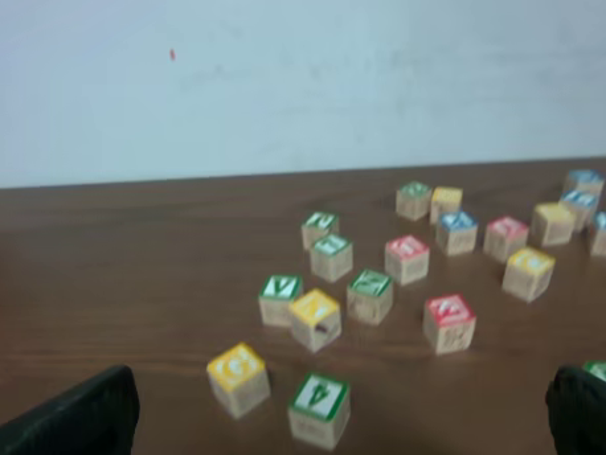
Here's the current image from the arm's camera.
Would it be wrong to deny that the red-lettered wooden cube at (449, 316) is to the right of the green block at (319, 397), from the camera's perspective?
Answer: yes
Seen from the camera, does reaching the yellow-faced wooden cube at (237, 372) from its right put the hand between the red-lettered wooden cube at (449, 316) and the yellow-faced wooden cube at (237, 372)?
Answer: yes
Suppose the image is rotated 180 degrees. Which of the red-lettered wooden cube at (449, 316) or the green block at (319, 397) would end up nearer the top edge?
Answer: the green block
